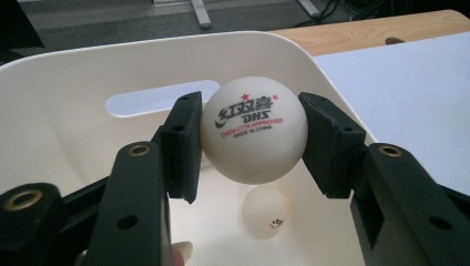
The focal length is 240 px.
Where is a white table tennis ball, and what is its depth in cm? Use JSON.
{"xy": [253, 121], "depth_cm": 9.2}
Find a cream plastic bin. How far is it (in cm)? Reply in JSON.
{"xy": [62, 136], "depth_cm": 16.2}
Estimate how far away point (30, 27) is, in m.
1.124
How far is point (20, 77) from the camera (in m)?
0.127
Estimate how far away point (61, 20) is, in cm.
131.5
